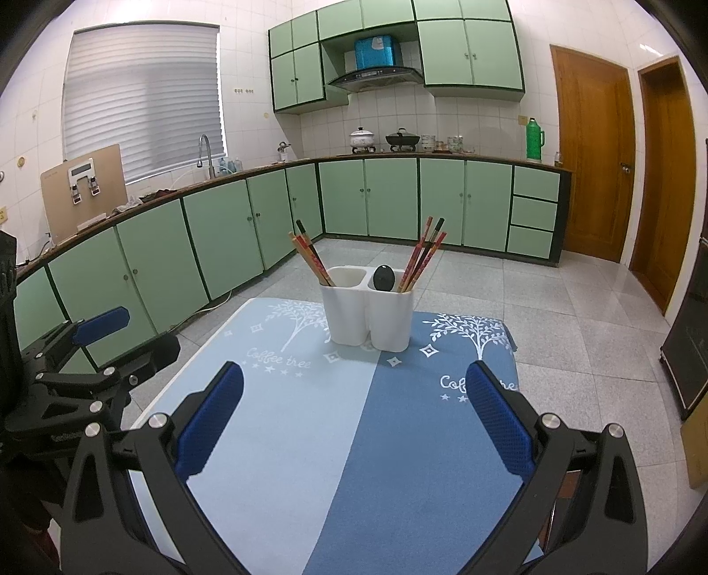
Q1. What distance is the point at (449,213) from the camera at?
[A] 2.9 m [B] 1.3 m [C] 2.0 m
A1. C

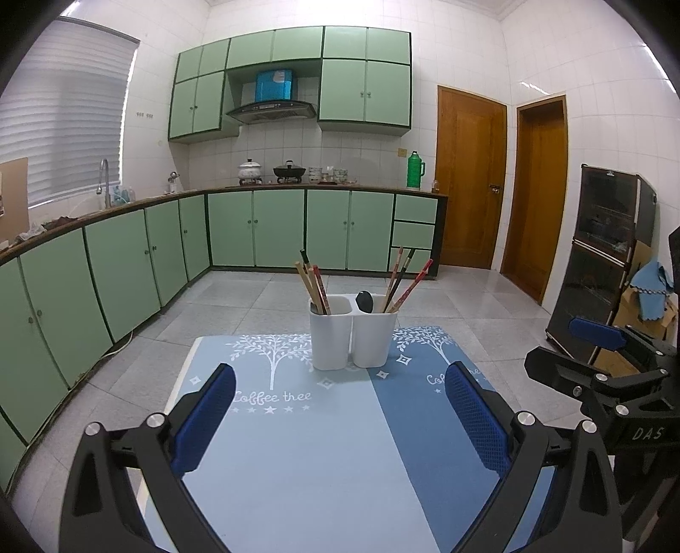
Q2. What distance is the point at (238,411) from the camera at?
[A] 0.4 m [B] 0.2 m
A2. A

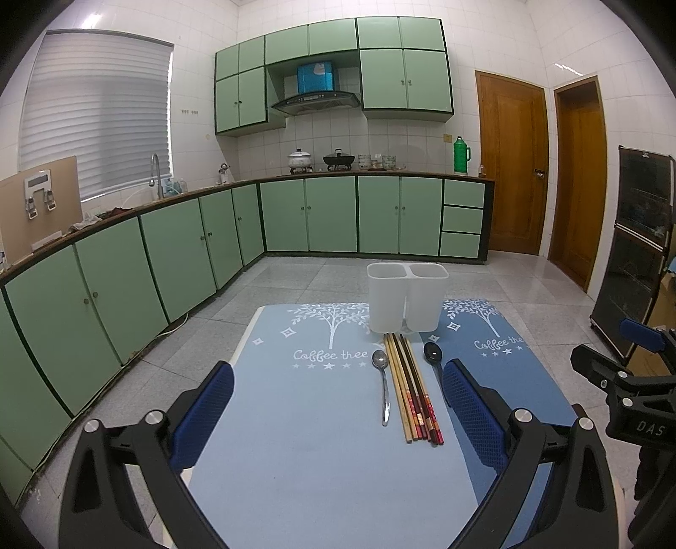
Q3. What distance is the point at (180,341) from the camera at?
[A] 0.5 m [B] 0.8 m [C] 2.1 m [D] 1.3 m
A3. D

